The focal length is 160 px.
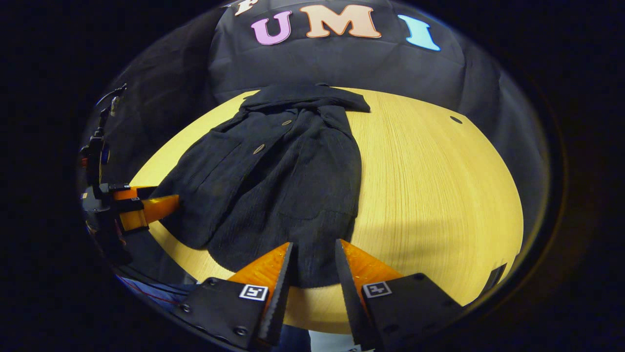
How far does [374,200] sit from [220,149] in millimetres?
266

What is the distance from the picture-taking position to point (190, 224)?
162mm

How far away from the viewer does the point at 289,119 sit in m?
0.294

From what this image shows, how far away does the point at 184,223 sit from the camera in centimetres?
16.2

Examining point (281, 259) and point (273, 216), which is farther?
point (273, 216)

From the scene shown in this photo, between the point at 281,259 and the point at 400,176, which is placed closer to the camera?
the point at 281,259

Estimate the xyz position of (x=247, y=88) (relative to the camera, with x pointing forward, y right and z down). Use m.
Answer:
(0.729, -0.372, -0.702)

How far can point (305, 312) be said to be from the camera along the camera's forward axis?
0.105 metres

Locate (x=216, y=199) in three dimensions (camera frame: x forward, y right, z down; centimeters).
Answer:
(17.7, -11.7, 1.1)

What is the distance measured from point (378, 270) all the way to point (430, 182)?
182 millimetres

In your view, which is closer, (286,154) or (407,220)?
(407,220)

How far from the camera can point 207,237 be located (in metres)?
0.151

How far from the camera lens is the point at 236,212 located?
166 millimetres

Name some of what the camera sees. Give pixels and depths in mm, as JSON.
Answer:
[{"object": "garment", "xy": [278, 181], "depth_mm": 191}, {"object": "yellow wooden worktop", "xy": [440, 186], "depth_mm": 182}]

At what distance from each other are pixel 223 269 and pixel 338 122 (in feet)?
1.031

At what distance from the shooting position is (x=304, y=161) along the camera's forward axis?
0.214 m

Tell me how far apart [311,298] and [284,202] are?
4.65 inches

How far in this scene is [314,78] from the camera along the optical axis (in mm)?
609
